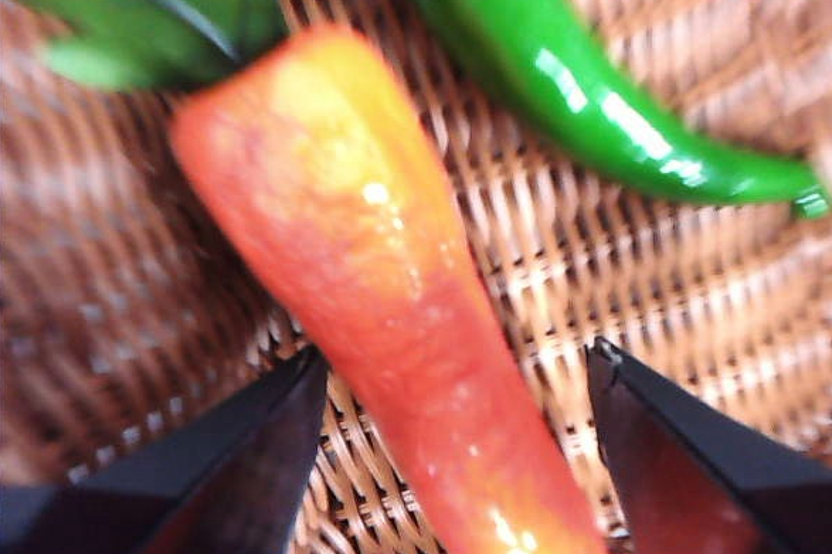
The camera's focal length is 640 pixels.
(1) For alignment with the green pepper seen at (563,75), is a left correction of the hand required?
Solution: no
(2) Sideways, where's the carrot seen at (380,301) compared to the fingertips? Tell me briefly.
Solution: About 0.014 m to the left, I think.
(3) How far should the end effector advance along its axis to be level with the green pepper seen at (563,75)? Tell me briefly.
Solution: Close to 0.014 m.
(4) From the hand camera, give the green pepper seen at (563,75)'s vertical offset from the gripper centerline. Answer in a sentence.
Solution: You need 0.056 m up.
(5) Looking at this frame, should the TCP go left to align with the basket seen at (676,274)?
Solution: no
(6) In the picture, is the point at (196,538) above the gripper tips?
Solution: No.
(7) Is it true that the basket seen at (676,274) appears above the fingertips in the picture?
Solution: Yes.
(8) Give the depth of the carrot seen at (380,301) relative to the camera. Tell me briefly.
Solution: Estimated at 0.113 m.
